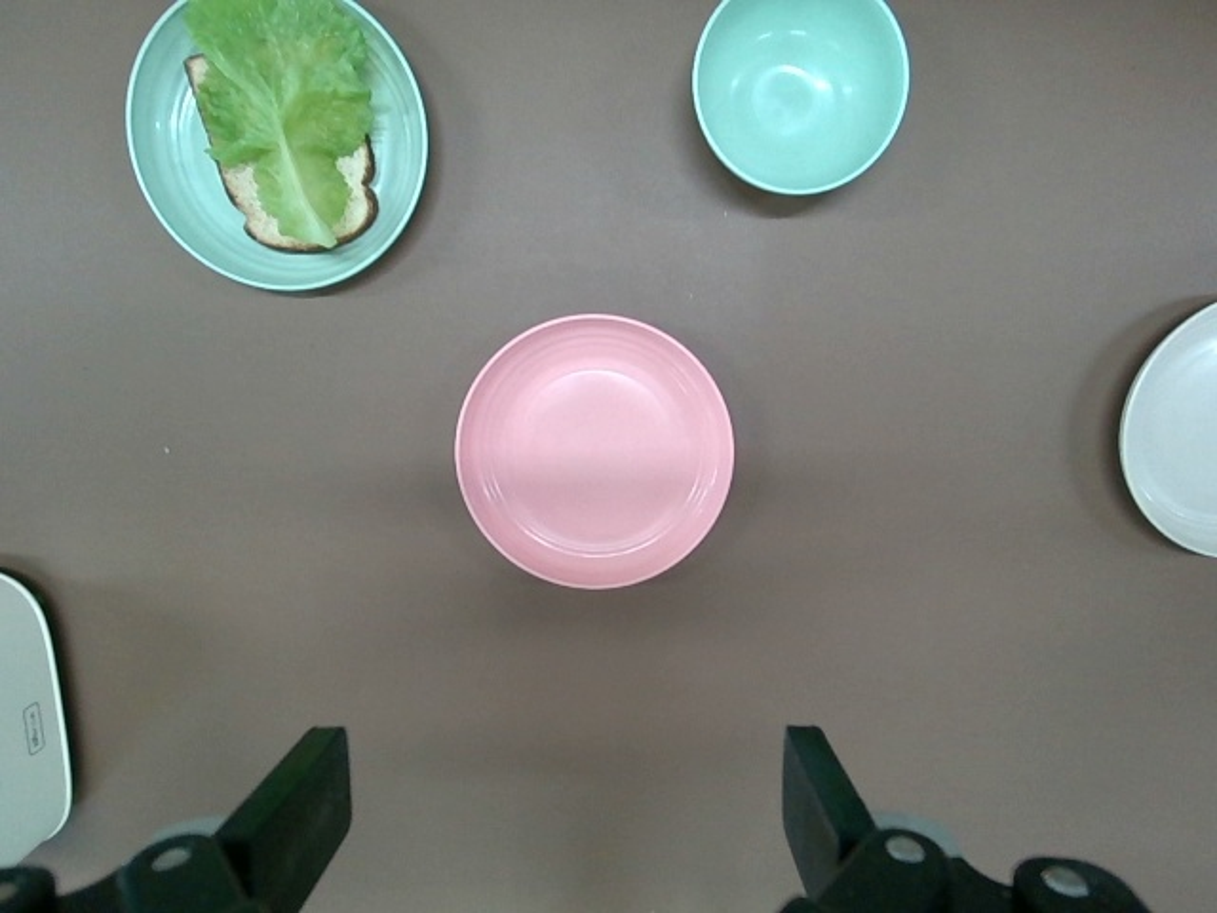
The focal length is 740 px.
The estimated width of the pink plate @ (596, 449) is 20 cm.
